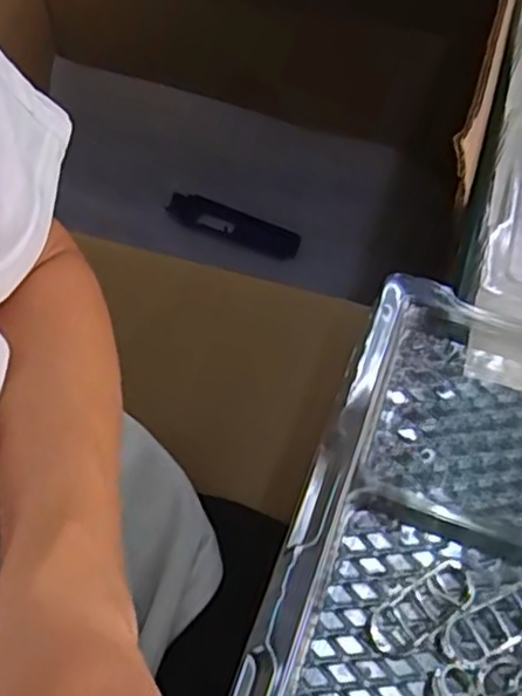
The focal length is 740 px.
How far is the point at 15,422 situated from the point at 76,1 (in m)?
0.773

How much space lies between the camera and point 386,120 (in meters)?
0.891

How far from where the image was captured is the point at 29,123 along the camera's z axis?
0.361 metres

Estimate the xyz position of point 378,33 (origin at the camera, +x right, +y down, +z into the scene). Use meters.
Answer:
(0.124, -0.334, 0.769)

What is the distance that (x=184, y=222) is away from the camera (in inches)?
35.27

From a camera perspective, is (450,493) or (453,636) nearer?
(453,636)

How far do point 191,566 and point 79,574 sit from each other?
0.205m

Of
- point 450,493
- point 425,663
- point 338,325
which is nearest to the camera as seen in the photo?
point 425,663

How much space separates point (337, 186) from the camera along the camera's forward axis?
87.5 centimetres

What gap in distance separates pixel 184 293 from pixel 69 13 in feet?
1.805

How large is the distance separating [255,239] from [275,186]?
6.9 cm

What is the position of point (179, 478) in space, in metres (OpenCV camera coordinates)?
(-0.053, 0.083, 0.480)

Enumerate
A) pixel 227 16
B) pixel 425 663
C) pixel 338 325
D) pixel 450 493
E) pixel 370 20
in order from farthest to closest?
pixel 227 16
pixel 370 20
pixel 338 325
pixel 450 493
pixel 425 663

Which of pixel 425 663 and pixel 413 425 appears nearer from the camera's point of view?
pixel 425 663

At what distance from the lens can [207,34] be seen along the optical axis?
0.879 metres

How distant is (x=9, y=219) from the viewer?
339mm

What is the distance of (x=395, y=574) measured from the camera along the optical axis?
34.5 cm

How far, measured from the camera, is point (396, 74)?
32.01 inches

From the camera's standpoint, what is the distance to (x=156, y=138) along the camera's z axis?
0.888m

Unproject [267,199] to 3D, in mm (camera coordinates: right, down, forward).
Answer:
(7, -182, 890)

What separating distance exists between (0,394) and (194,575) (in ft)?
0.626

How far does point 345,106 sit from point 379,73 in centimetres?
9.1

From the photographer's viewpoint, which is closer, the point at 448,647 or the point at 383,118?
the point at 448,647
